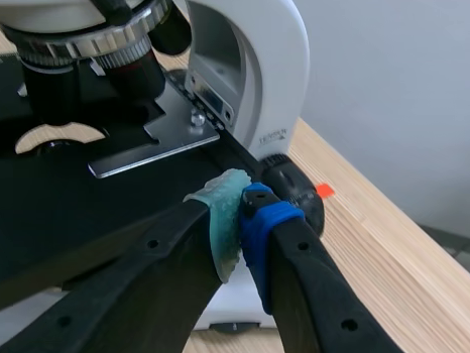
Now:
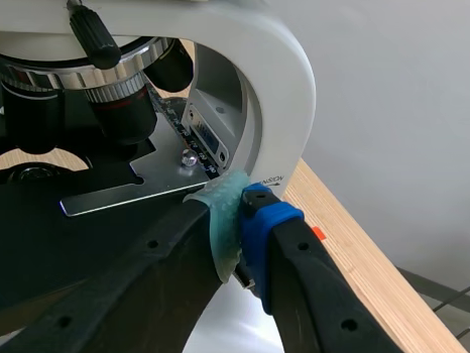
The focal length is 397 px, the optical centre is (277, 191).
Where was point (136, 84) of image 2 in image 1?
[144, 47]
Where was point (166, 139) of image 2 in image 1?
[174, 103]
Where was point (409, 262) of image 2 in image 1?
[421, 213]
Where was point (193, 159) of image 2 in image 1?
[201, 119]
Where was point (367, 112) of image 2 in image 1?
[363, 69]
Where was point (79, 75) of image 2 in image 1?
[93, 41]
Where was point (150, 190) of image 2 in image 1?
[167, 148]
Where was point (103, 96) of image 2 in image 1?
[116, 61]
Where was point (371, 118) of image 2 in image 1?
[367, 75]
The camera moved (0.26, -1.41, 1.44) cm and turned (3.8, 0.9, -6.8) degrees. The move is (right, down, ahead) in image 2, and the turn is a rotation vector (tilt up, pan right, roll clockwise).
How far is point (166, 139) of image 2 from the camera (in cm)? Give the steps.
In image 1: (174, 103)
Lens distortion: small
Corrected for the turn = (174, 103) rotated by (-3.8, -0.9, 6.8) degrees = (178, 118)
Parallax in y = 118 − 139 = -21 px
Pixels from centre = 118 − 191 = -73 px
Depth = (focal length × move down − pixels from centre × move ahead) / parallax = (397 × (-1.41) − (-73) × 1.44) / (-21) = (-559.77 − (-105.12)) / (-21) = -454.65 / (-21) = 21.6 cm
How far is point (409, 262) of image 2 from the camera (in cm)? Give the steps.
In image 1: (421, 213)
Lens distortion: small
Corrected for the turn = (421, 213) rotated by (-3.8, -0.9, 6.8) degrees = (410, 256)
Parallax in y = 256 − 262 = -6 px, too small to triangulate
Depth ≈ 144.6 cm
